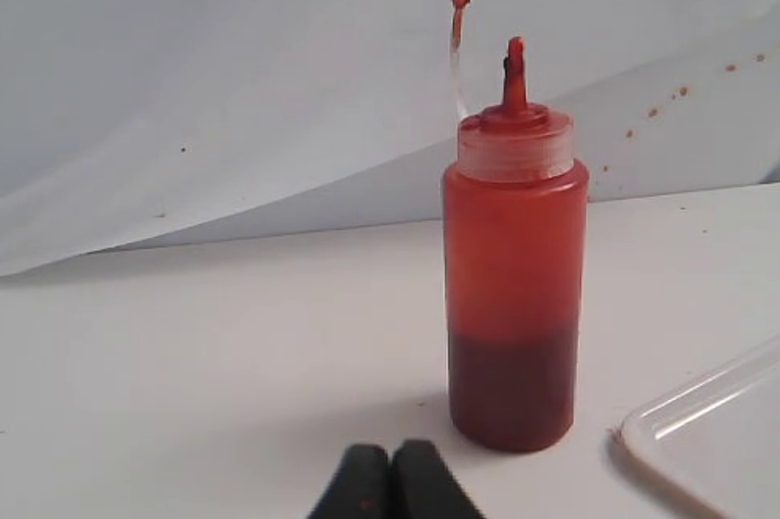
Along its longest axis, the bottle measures 20.0 cm.
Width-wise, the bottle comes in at 6.5 cm.
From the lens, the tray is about 41.5 cm away.
